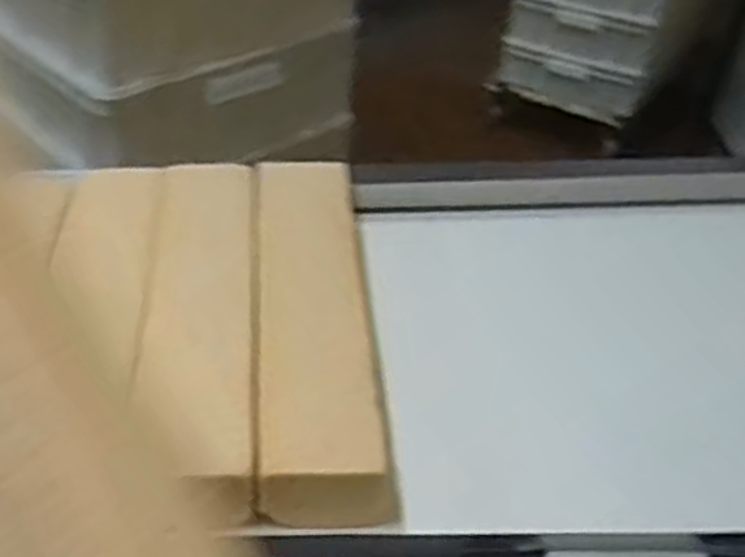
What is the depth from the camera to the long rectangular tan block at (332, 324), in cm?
66.4
